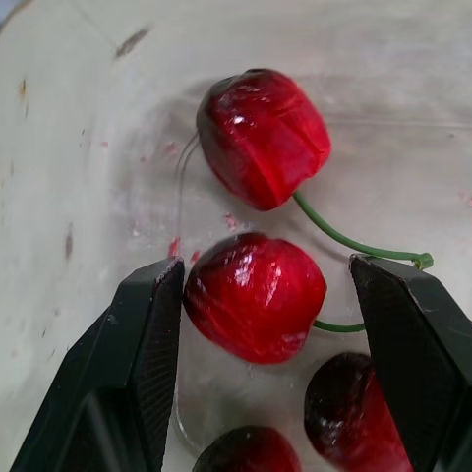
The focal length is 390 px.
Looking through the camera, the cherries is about 81 millimeters away.
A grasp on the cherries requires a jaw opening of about 32 millimeters.
